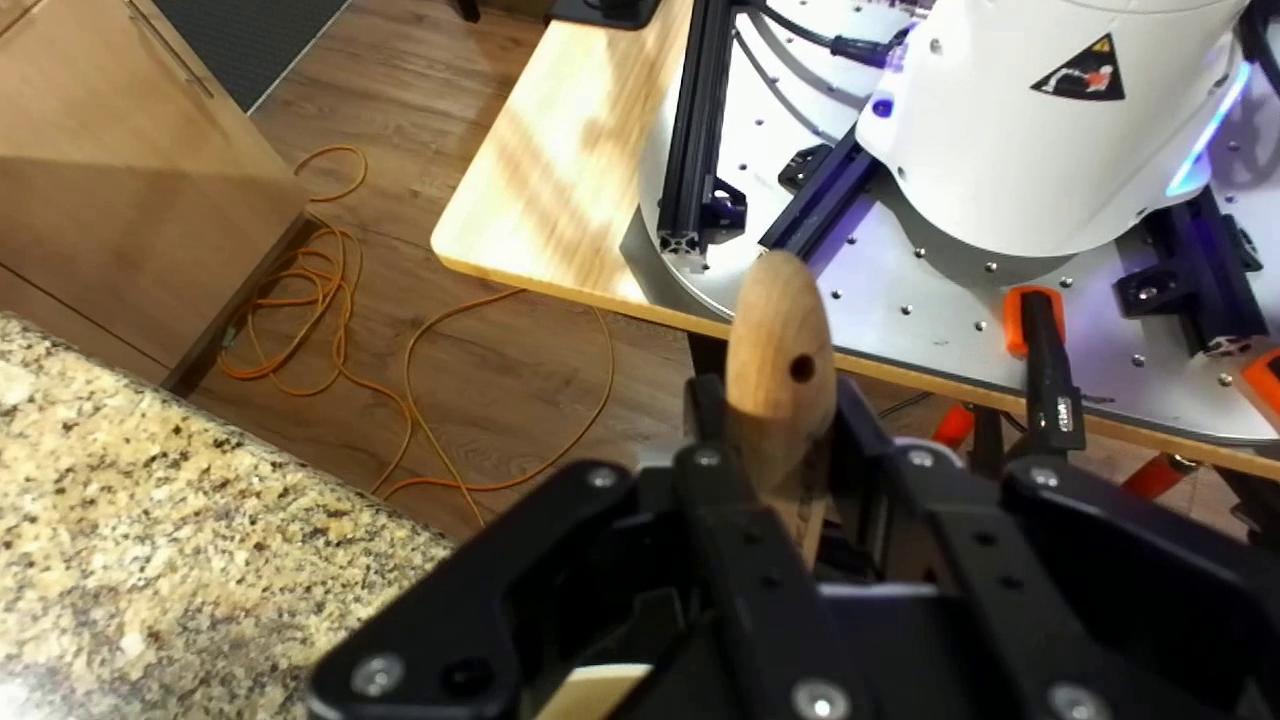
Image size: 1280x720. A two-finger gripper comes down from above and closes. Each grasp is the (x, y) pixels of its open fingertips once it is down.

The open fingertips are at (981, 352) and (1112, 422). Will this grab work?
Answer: Yes

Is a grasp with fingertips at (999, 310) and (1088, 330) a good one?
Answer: No

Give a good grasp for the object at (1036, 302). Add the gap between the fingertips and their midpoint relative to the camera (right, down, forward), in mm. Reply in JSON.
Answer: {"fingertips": [[1003, 367], [1078, 373]], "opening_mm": 36, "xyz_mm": [206, 5, 382]}

